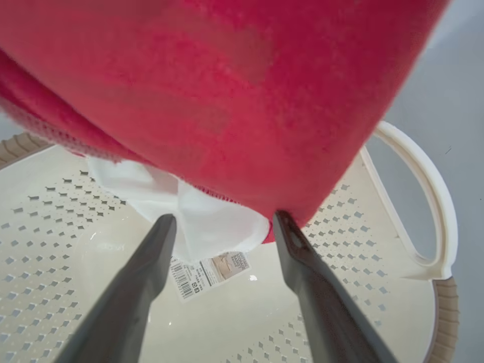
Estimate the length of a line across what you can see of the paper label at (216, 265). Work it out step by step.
Real span: about 7.0 cm
Endpoints: (175, 281), (244, 255)
Apparent span = sqrt((244 - 175)^2 + (281 - 255)^2) = 74 px
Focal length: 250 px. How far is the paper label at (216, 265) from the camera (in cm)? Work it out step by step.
Distance from the camera = focal length * real span / apparent span = 250 * 7.0 / 74 = 23.6 cm
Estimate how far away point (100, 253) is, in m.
0.231
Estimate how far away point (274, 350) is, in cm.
21.8
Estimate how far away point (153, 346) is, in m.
0.222
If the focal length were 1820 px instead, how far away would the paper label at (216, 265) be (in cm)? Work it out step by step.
Distance from the camera = focal length * real span / apparent span = 1820 * 7.0 / 74 = 172.2 cm
